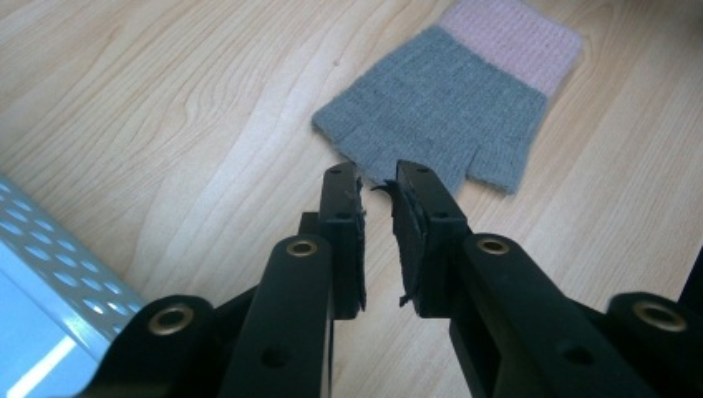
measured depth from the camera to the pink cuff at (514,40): 231 millimeters.
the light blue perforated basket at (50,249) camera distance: 140 millimeters.
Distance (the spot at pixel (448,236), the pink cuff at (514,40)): 205 millimeters.
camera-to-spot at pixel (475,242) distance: 77 millimeters.
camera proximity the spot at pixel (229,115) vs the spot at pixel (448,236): The spot at pixel (448,236).
